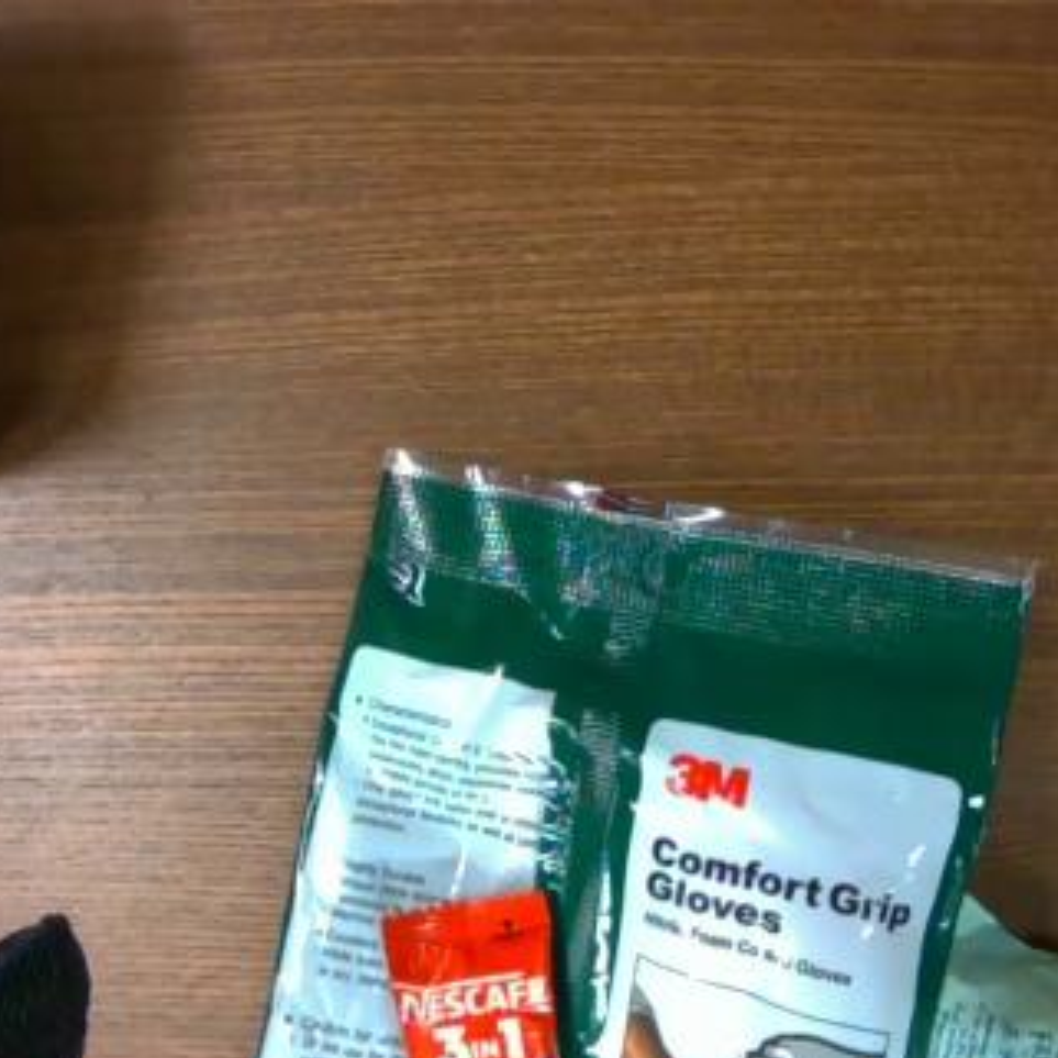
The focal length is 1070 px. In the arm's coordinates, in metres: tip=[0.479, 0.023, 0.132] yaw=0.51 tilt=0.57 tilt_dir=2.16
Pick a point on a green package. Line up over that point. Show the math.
Green package: pixel (664, 723)
Where the gripper would land: (631, 850)
Offset right in the image ≈ 0.006 m
Offset up in the image ≈ 0.024 m
Image right, in the arm's axes = (cos(yaw), sin(yaw)) = (cos(0.51), sin(0.51)) = (0.873, 0.488)
Image up, in the arm's axes = (-sin(yaw), cos(yaw)) = (-0.488, 0.873)
Move = offset right × image right + offset up × image up = 0.006 × (0.873, 0.488) + 0.024 × (-0.488, 0.873) = (-0.006, 0.024) m
New position = tip + move = (0.479, 0.023) + (-0.006, 0.024) = (0.473, 0.047) m
Length of the move = √((-0.006)² + 0.024²) = 0.025 m
Lined up before the move (within 0.02 m)? 0.025 ≥ 0.02, so no
